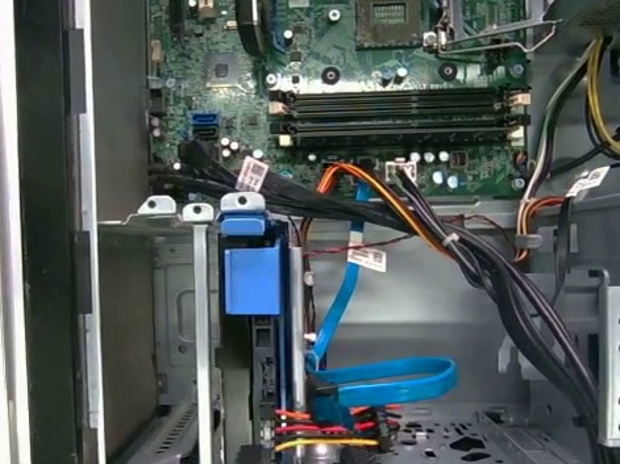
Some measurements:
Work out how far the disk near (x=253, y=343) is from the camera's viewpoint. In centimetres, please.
20.8 cm from the camera.
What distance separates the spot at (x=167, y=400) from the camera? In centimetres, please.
It's about 35.3 cm away.
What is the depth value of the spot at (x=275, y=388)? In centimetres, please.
Looks like 20.9 cm.
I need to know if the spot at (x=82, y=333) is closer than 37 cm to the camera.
Yes
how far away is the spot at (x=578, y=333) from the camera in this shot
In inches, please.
About 13.8 in.
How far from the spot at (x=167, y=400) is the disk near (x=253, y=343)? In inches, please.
It comes to 7.1 in.
